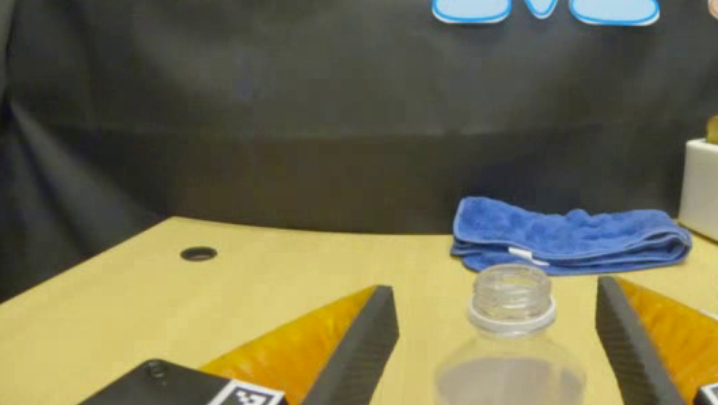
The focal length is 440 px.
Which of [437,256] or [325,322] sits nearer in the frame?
[325,322]

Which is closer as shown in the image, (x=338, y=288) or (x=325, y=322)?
(x=325, y=322)

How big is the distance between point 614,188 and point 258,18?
655 mm

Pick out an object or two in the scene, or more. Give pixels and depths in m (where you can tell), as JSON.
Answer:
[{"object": "worktop", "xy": [167, 294], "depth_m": 0.521}, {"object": "water bottle", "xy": [511, 402]}]

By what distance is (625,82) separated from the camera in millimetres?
543

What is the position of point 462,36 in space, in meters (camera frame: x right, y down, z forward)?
(0.144, -0.273, 0.572)

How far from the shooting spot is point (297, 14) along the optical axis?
618 millimetres

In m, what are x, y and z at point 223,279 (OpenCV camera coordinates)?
(-0.190, 0.126, 0.574)

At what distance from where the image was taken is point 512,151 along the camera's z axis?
0.61 meters

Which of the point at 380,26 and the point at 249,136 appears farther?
the point at 249,136

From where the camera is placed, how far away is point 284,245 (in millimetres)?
691

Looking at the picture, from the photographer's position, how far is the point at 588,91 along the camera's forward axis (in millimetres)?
560

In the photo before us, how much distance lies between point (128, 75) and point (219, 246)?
39.9 cm

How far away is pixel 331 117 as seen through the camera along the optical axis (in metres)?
0.65

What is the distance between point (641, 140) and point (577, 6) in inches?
10.52

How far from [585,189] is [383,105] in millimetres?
349

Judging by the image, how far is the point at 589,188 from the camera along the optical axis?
1.995ft

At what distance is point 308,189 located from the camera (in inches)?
27.62
